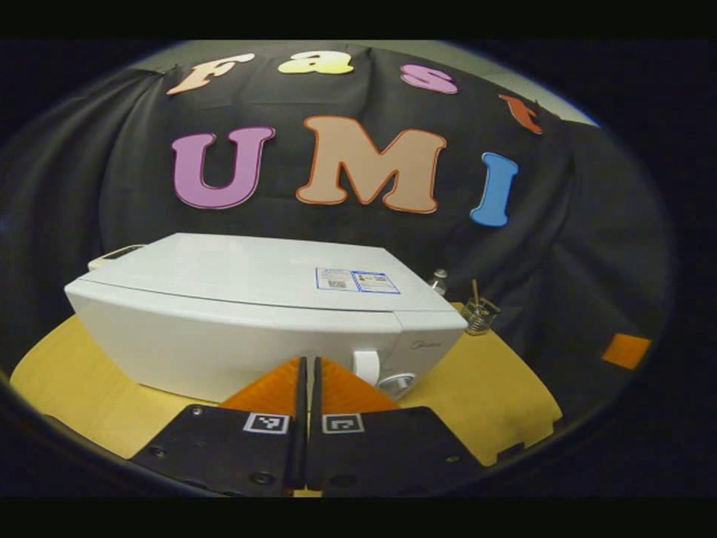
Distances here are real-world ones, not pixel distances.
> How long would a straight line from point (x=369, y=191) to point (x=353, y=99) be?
28.6 centimetres
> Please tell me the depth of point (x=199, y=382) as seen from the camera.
18.4 centimetres
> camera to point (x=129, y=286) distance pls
13.5 centimetres
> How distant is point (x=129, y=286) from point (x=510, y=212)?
81.0 centimetres
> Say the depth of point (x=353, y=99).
45.6 centimetres
